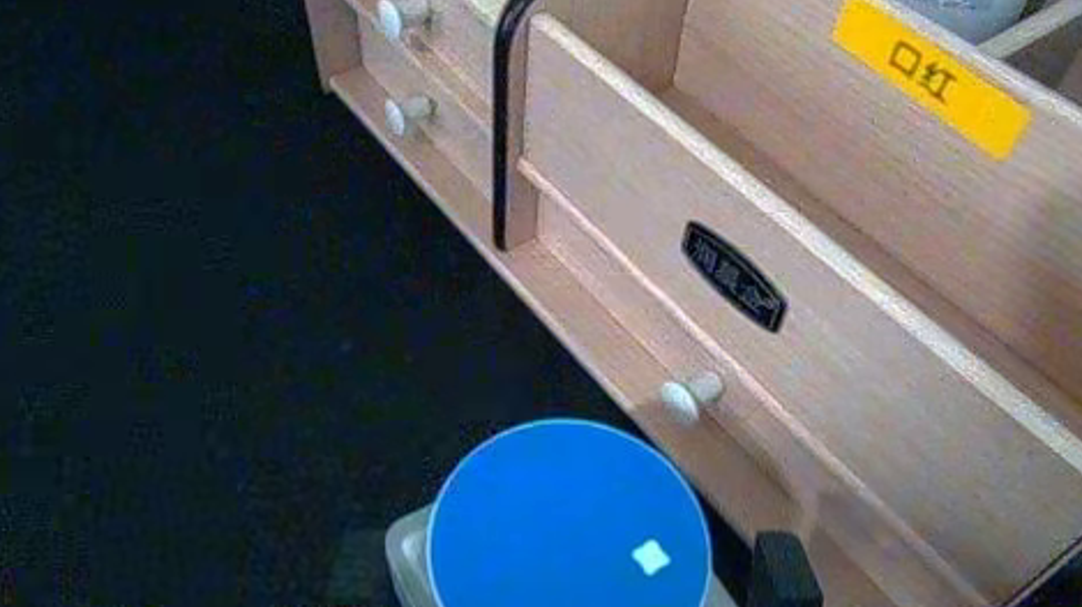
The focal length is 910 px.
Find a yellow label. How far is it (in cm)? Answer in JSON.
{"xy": [889, 47], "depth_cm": 20.7}
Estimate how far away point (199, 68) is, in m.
0.351
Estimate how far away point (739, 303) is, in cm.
20.0
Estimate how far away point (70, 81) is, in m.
0.344
